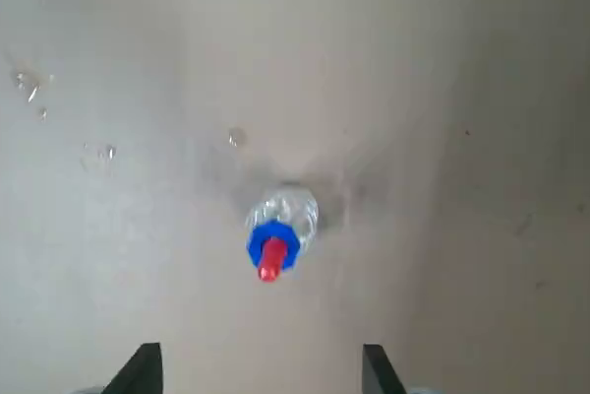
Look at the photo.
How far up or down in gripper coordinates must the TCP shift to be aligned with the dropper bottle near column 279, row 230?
up: 3.5 cm
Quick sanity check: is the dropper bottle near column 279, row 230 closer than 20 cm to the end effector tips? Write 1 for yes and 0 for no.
1
